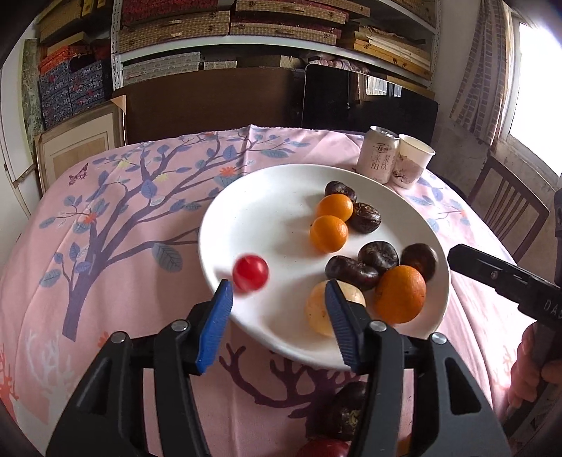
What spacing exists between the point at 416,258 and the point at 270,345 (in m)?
0.154

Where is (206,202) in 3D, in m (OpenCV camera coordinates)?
(-0.094, -0.038, 0.269)

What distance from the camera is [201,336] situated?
70 millimetres

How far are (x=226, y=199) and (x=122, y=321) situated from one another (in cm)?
16.2

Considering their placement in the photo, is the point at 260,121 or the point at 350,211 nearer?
the point at 350,211

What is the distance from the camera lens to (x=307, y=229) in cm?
23.8

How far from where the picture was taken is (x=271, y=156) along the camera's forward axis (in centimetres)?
36.7

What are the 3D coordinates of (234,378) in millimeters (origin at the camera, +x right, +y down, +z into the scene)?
(-31, 106, 127)

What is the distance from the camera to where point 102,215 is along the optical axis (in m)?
0.231

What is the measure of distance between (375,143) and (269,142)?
8.23 inches

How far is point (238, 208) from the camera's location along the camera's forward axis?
0.235m

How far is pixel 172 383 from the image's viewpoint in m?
0.045

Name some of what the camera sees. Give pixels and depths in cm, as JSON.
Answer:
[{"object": "blurred cherry tomato", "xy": [250, 272], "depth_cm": 15.4}, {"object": "white plate", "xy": [246, 211], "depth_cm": 24.0}]

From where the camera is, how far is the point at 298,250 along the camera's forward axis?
215 mm

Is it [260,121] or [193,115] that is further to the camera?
[260,121]

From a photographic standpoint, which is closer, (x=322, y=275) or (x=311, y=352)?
(x=311, y=352)

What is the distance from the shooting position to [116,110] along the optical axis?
2.185 ft

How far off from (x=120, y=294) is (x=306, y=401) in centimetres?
18.4
